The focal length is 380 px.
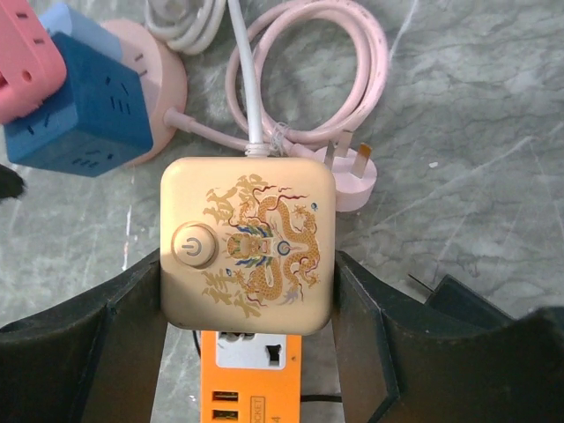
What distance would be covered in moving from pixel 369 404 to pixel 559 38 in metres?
0.20

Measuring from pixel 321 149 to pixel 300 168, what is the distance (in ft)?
0.31

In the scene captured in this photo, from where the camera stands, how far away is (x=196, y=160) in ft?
0.40

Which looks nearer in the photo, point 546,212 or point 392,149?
point 546,212

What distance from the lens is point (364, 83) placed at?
8.54 inches

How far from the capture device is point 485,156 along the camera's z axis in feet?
0.66

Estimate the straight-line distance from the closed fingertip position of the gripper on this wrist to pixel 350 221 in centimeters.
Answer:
9.3

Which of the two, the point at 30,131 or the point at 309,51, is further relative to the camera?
the point at 309,51

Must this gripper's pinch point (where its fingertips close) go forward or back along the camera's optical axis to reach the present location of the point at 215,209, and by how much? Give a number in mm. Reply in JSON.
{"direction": "back", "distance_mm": 29}

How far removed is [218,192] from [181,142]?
0.551ft

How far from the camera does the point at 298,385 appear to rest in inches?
7.21

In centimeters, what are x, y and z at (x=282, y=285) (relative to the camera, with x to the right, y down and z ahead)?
(0.0, 2.3, 11.9)

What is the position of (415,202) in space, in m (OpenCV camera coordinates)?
(0.073, -0.005, 0.213)

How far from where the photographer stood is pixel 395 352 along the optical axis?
72mm

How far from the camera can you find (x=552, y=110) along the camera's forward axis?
19.2 centimetres

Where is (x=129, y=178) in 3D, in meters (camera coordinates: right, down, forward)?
(-0.118, -0.025, 0.289)

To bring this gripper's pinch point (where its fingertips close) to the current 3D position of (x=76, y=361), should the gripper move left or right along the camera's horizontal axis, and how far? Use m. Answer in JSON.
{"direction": "left", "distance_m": 0.028}

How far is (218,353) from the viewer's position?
0.605ft

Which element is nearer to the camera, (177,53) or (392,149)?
(392,149)

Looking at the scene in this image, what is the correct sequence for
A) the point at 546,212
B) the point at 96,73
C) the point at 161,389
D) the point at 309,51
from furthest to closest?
the point at 161,389
the point at 309,51
the point at 96,73
the point at 546,212

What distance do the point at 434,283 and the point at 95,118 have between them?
0.20 metres

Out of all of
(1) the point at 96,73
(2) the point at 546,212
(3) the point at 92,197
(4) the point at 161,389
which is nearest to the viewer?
(2) the point at 546,212

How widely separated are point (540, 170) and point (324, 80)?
12.6 centimetres

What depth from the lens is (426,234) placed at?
0.21 m

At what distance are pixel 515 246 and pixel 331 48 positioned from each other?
152 mm

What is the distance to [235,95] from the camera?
259 mm

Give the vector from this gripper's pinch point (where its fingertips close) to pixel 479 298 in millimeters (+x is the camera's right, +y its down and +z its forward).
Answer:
(102, 22, 30)
